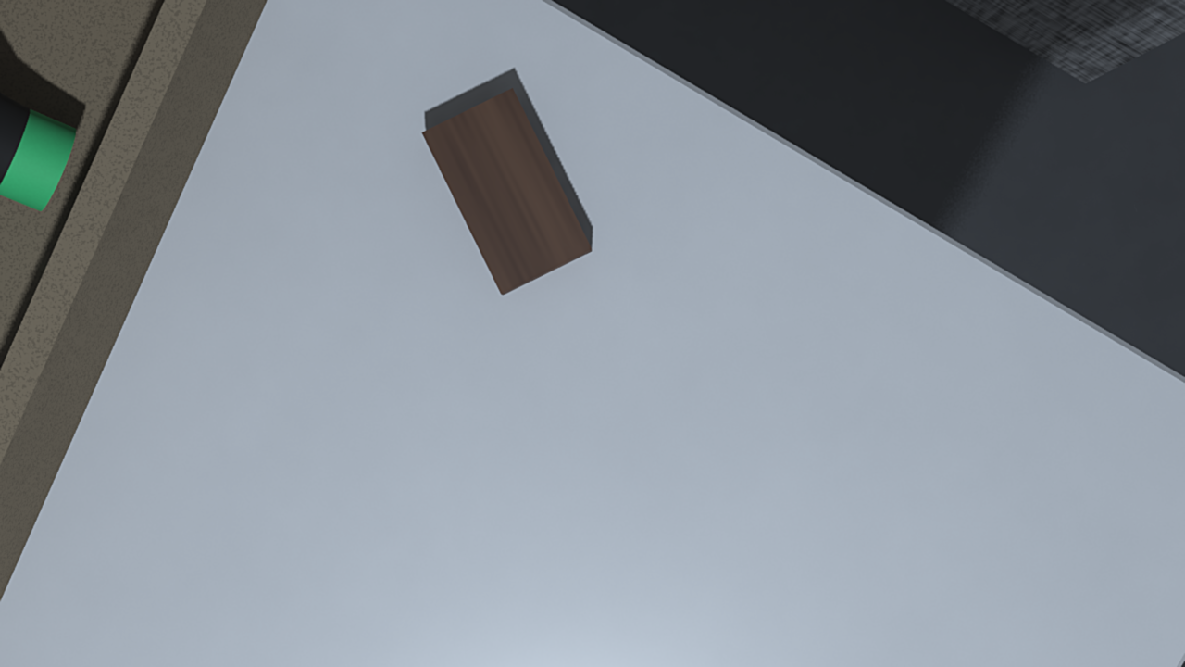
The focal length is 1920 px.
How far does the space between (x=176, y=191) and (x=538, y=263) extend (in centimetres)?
12.6

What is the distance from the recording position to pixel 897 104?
5.209 ft

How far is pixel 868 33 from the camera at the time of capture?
1.588 meters

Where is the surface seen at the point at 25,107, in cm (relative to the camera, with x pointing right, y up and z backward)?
(-18.6, 7.4, -63.1)

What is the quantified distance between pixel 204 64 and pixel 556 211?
124 mm

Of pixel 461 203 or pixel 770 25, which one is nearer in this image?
pixel 461 203

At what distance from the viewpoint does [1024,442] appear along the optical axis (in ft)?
2.171

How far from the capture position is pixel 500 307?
662 millimetres

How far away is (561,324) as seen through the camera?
66.2 cm

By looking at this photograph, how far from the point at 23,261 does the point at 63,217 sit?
2.0cm

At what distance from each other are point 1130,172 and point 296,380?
3.560ft

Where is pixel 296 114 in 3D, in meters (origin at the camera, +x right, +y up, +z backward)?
(-0.102, 0.075, -0.662)

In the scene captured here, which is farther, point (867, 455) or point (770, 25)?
point (770, 25)

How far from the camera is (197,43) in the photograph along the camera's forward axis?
598mm

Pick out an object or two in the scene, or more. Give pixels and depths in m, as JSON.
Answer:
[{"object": "block", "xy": [506, 192], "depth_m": 0.645}]

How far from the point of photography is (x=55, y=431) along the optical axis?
634mm

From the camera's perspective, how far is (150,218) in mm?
635
